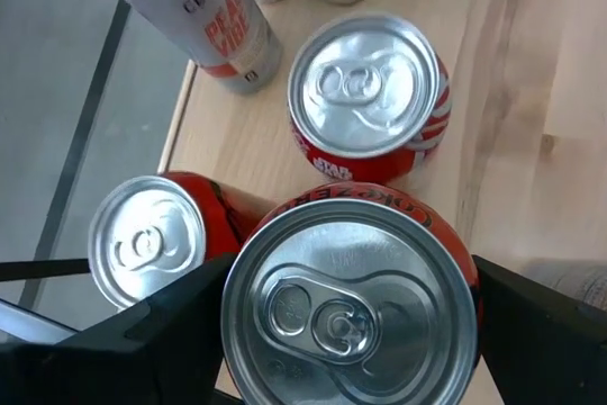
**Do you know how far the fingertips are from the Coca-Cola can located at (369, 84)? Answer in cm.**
6.5 centimetres

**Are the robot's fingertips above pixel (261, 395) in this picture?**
yes

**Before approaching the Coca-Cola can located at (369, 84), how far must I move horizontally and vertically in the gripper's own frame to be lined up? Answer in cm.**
0.9 centimetres to the right, then 5.2 centimetres up

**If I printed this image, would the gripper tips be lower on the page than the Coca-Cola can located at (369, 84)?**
yes

